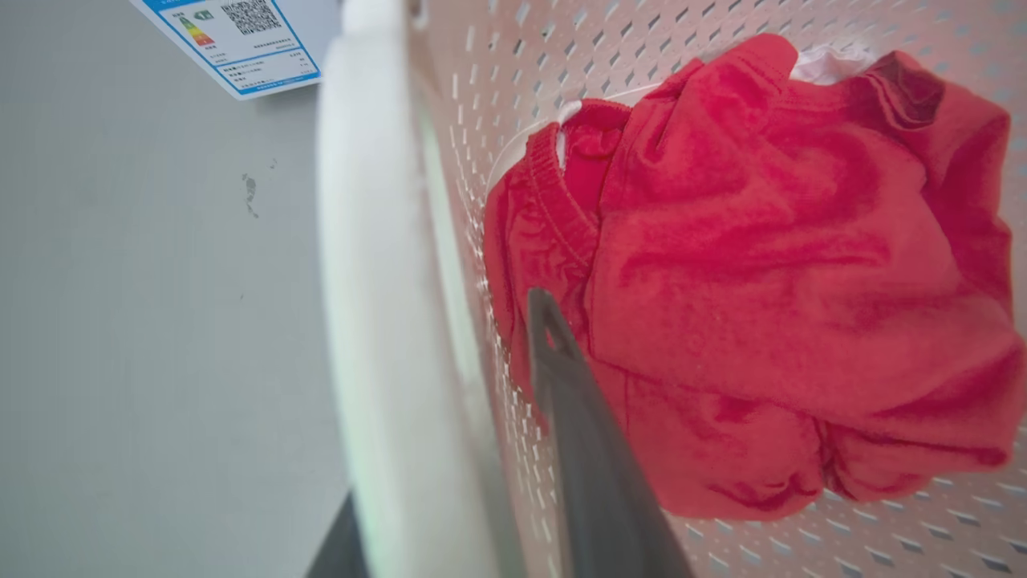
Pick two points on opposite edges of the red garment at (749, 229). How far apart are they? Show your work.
True span ≈ 23.4 cm
Edge pixels: (737, 47), (769, 518)
Apparent span = √((769 - 737)² + (518 - 47)²) = 472 px
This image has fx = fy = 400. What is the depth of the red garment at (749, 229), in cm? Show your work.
Depth = focal length · true span / apparent span = 400 · 23.4 / 472 = 19.8 cm
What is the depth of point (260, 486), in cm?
33.2
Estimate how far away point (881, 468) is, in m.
0.16
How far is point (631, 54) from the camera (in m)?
0.21
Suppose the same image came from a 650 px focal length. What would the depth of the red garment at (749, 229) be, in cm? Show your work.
Depth = focal length · true span / apparent span = 650 · 23.4 / 472 = 32.2 cm
